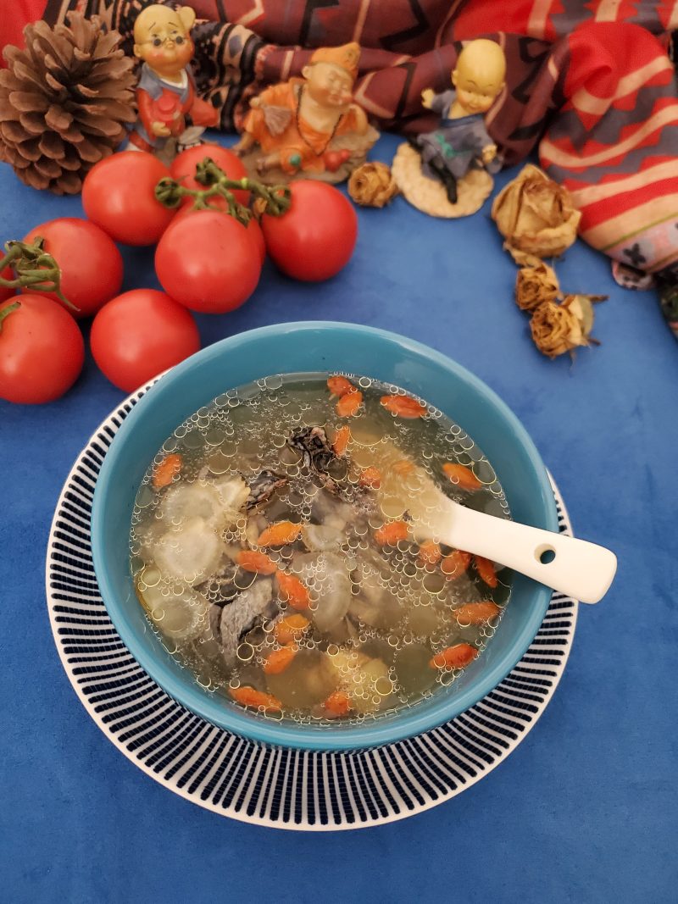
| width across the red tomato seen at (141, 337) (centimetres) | 4.8 |
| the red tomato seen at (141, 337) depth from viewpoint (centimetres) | 35.1 |
